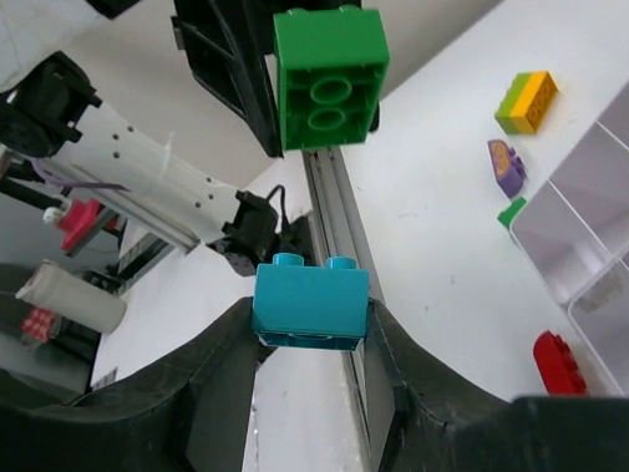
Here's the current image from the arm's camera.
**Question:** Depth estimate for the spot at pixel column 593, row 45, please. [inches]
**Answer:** Looks like 21.6 in.

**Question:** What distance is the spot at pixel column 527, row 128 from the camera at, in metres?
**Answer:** It's about 0.538 m away.

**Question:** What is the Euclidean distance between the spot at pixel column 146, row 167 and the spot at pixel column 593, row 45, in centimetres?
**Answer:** Estimated: 52.0 cm.

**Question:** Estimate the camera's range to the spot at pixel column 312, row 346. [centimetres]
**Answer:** It's roughly 14.8 cm from the lens.

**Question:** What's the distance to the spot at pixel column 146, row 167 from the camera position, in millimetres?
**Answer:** It's 534 mm away.

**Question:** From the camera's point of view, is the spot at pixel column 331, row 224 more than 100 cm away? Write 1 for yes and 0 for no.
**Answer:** 0

